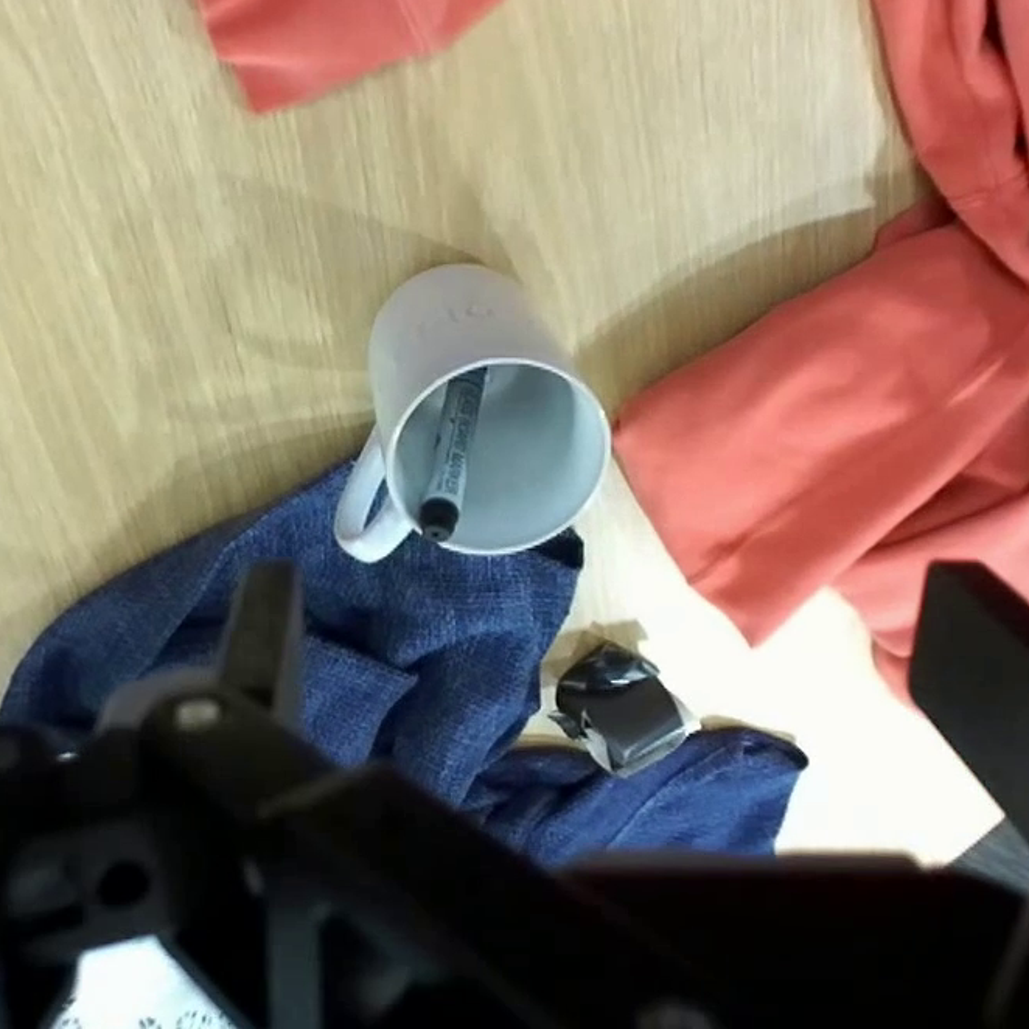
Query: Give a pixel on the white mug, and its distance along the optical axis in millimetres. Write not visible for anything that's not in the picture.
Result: (456, 319), 460 millimetres
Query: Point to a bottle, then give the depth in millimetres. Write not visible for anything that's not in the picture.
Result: not visible
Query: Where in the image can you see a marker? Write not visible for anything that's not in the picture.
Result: (456, 448)
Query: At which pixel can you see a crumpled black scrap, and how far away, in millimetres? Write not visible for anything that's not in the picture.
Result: (627, 709), 619 millimetres
